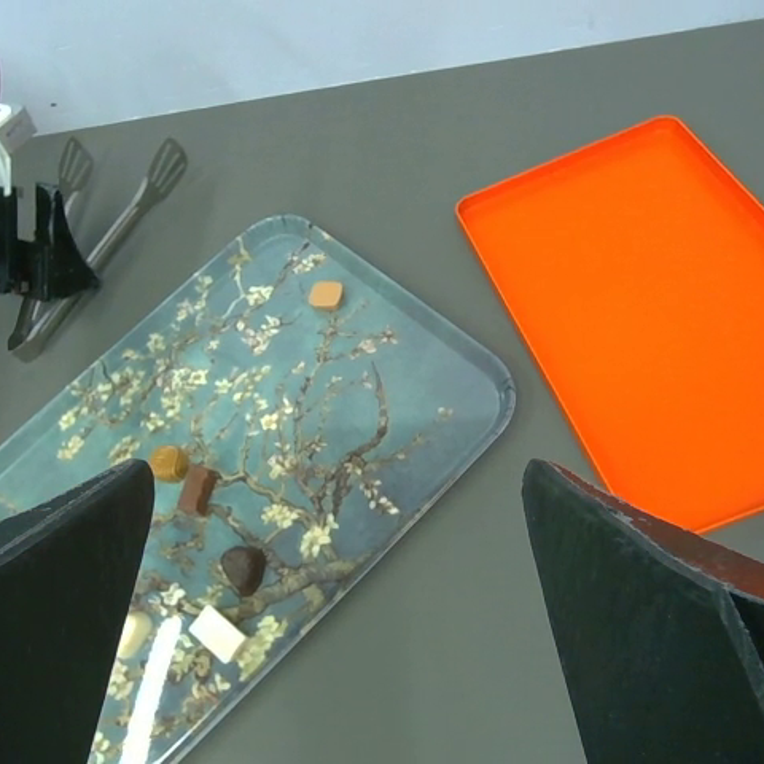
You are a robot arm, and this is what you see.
**Check: the small brown rectangular chocolate at (194, 502) lies to the left of the end effector?**
Yep

**What's the lateral misalignment of the white square at (215, 632) relative to the jaws?**
Left: 8.7 cm

**In gripper-forward terms, how far away is the small brown rectangular chocolate at (194, 502) from the tips?**
15.3 cm

**So how far away from us is the white square at (215, 632) in this picture?**
41.4 cm

